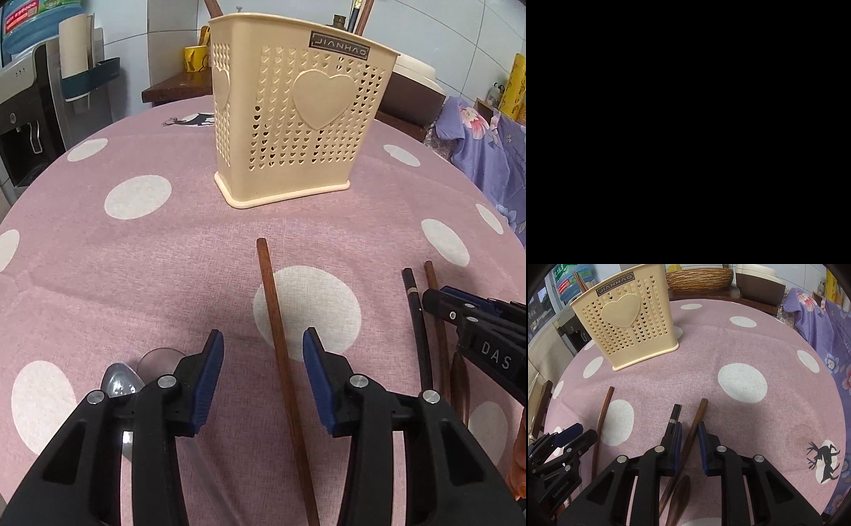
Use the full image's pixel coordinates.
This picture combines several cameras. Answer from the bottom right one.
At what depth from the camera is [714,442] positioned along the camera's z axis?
9.0cm

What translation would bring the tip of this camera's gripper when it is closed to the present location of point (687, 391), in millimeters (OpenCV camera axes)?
(-4, -40, 25)

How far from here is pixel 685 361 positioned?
7.29 inches

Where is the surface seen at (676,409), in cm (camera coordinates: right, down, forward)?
(-1.6, 1.7, 14.0)

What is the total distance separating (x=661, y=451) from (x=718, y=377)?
0.391 feet

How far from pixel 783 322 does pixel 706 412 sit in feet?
1.954

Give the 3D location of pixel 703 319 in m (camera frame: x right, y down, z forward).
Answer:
(0.035, -0.185, 0.264)

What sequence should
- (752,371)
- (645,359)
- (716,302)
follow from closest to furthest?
(752,371) → (645,359) → (716,302)

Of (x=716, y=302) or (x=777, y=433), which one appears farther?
(x=716, y=302)

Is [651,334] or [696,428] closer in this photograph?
[696,428]

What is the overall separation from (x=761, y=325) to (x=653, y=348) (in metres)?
0.262

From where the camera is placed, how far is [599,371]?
8.20 inches

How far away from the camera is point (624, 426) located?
0.452ft

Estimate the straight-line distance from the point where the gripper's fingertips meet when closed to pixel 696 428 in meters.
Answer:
0.007

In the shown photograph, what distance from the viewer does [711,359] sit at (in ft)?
0.591

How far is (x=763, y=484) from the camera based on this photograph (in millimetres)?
44

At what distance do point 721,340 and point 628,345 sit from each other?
16.0 cm

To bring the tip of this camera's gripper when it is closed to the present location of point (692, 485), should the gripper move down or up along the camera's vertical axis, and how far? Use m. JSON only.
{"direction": "down", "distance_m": 0.051}

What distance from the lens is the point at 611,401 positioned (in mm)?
162

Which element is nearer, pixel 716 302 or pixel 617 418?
pixel 617 418

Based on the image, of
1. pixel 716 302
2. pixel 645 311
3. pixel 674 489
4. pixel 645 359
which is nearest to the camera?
pixel 674 489

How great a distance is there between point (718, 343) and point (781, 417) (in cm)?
15.5

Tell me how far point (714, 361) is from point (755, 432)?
11.5 cm

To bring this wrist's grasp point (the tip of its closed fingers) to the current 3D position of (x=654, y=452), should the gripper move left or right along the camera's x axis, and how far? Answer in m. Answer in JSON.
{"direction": "left", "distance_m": 0.024}

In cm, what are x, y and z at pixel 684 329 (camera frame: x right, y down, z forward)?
(-1.2, -13.9, 24.2)

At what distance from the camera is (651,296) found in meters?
0.117

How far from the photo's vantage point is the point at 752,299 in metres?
0.361
